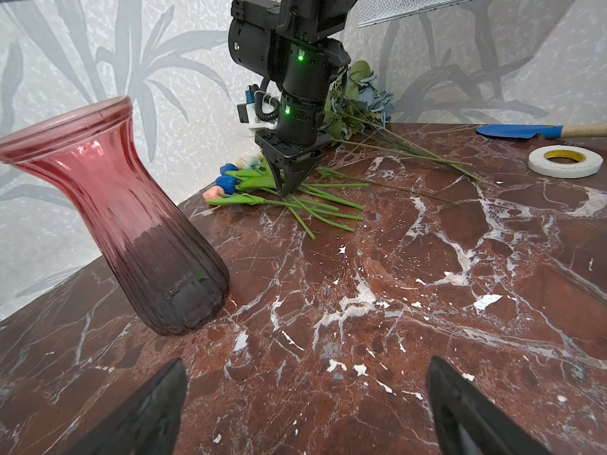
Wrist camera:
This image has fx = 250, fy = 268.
Need to know the nearer one: the spot at pixel (209, 157) or the spot at pixel (58, 90).
=> the spot at pixel (58, 90)
Please report the distance between the lens and the spot at pixel (139, 218). [mm]
=> 232 mm
Is it the case that the spot at pixel (96, 35) lies farther from the camera than the spot at pixel (215, 89)? Yes or no?
=> no
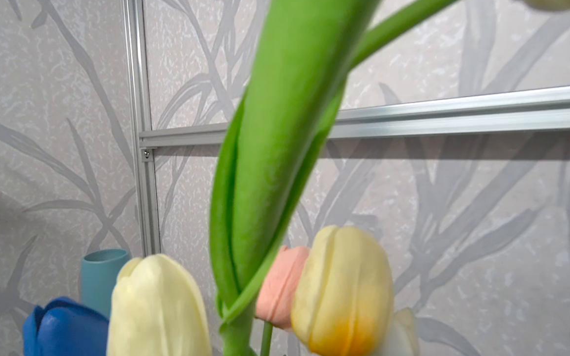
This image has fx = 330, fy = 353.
Need to know the nearer one: the spot at pixel (516, 350) or the spot at pixel (354, 219).
=> the spot at pixel (516, 350)
Please report the distance between the lens and the spot at pixel (460, 208). [mm]
=> 374 mm
Is it the case that the spot at pixel (348, 203) lies farther from the camera than the spot at pixel (132, 5)? Yes or no?
=> no
